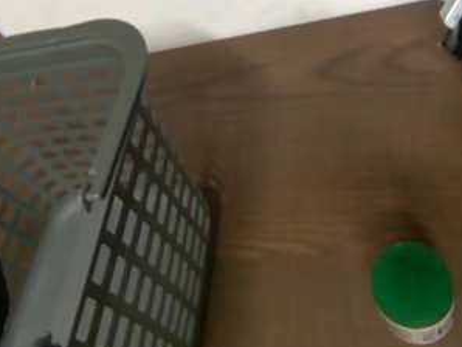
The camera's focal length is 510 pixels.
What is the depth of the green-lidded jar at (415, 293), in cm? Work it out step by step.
Physical size ≈ 6.4 cm
Edge pixels: (372, 293), (453, 293)
Apparent size = 453 - 372 = 81 px
Depth = focal length · physical size / apparent size = 510 · 6.4 / 81 = 40.3 cm
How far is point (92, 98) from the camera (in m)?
0.488
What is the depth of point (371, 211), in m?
0.543
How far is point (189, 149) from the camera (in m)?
0.680
